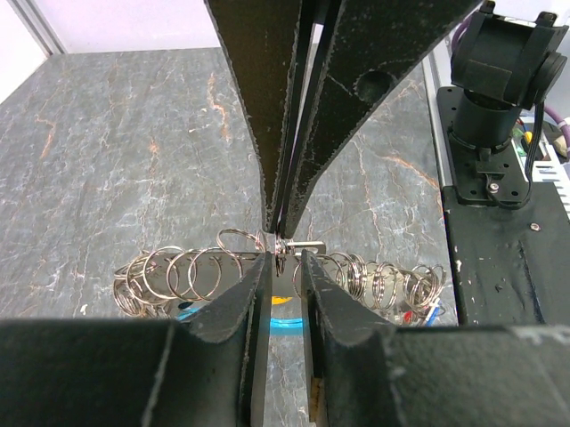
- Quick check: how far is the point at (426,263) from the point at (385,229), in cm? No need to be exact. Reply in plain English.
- The actual distance between the point at (426,263) and the point at (385,229) is close to 5 cm.
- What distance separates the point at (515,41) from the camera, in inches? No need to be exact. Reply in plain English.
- Along the camera's viewing axis, the point at (515,41) is 11 in out.
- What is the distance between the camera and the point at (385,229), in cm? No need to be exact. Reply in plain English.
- The distance between the lens and the point at (385,229) is 36 cm.
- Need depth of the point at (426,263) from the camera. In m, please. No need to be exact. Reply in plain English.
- The point at (426,263) is at a depth of 0.33 m.
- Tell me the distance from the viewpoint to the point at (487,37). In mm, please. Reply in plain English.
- Along the camera's viewing axis, the point at (487,37) is 302 mm out.
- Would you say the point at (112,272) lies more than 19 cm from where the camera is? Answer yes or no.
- Yes
